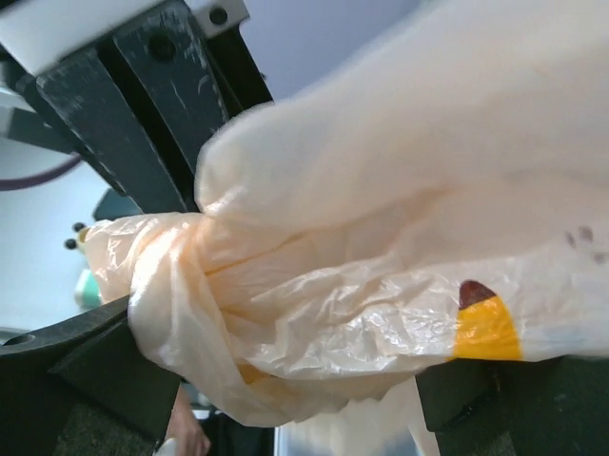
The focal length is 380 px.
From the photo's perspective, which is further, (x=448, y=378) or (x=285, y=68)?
(x=285, y=68)

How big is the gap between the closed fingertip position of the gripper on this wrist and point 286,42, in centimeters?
62.4

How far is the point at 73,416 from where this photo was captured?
0.070 metres

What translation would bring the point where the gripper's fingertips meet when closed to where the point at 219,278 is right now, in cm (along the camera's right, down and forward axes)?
(-1.9, -0.5, -5.2)

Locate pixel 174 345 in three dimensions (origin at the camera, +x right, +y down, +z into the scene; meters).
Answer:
(-0.033, 0.028, 0.088)

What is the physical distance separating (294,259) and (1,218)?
7.585ft

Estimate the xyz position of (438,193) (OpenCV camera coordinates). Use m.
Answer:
(0.033, -0.008, 0.097)

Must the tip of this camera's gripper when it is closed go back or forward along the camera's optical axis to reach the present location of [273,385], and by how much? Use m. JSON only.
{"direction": "back", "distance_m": 0.051}

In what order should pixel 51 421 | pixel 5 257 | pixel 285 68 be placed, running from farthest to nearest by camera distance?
pixel 5 257, pixel 285 68, pixel 51 421

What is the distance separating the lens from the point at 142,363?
96mm

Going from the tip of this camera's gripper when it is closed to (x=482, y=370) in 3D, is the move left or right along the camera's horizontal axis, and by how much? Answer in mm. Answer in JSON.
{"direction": "right", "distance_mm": 39}

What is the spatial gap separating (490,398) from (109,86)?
128 millimetres

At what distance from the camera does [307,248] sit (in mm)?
99

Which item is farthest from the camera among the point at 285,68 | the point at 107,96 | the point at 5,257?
the point at 5,257

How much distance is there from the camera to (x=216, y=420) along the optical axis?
107.4 cm

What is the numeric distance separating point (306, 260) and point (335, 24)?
0.652 meters

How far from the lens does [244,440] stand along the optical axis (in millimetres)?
992

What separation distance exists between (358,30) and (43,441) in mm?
708

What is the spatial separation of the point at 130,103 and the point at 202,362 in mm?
81

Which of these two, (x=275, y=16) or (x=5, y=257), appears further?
(x=5, y=257)

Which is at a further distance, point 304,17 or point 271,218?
point 304,17

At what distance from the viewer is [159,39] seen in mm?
109

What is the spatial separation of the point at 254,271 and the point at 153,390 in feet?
0.147

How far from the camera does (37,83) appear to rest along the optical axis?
0.111 m

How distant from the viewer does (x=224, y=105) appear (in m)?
0.122

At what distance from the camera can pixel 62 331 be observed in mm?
80

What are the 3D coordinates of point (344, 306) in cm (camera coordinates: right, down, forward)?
(0.8, 1.9, 8.9)
